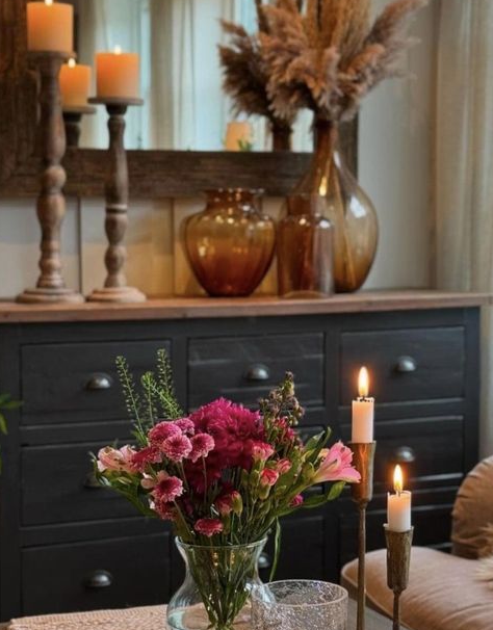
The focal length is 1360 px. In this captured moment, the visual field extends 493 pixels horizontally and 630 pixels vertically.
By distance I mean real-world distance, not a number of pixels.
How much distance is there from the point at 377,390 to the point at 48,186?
98 centimetres

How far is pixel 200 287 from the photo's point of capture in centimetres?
376

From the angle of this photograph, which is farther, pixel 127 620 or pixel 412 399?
pixel 412 399

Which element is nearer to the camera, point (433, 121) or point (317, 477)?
point (317, 477)

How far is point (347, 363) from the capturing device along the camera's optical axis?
137 inches

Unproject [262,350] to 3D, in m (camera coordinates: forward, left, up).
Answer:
(3.37, -0.04, -0.09)

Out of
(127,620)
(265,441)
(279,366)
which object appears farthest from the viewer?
(279,366)

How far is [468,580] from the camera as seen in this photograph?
2610mm

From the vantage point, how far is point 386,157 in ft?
13.2

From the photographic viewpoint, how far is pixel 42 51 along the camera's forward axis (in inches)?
127

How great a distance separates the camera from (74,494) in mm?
3178

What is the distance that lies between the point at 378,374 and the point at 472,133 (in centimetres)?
83

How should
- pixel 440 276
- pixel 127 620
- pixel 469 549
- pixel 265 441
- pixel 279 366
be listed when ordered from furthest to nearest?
1. pixel 440 276
2. pixel 279 366
3. pixel 469 549
4. pixel 127 620
5. pixel 265 441

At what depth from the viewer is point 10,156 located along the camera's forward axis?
11.5ft

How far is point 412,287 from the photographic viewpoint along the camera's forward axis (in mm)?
4054

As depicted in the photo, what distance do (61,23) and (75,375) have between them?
83cm

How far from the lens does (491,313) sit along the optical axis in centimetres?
383

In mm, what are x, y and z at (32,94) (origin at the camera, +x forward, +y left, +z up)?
(3515, 547, 566)

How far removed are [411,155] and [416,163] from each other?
0.10 feet

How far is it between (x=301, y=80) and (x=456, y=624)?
1578 millimetres

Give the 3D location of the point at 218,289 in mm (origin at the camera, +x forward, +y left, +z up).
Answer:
(3520, 71, 66)

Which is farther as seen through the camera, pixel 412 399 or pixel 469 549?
pixel 412 399

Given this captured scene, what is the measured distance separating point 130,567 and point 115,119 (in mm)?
1107
